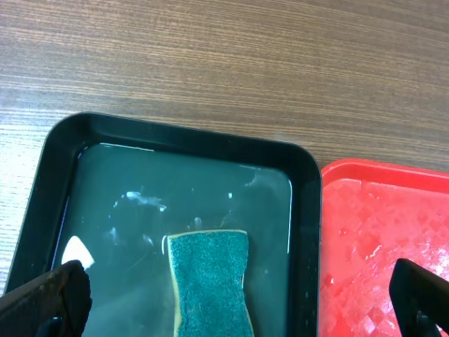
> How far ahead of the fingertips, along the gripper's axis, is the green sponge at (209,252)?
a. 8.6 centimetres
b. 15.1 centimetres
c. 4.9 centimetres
a
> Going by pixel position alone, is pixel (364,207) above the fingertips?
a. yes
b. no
a
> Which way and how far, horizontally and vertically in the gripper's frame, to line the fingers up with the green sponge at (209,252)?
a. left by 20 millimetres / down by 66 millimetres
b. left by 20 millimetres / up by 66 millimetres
a
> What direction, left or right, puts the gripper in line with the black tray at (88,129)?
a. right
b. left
b
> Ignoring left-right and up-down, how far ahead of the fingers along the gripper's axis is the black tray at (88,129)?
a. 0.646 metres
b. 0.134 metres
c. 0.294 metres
b
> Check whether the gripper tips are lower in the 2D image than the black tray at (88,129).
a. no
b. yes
b
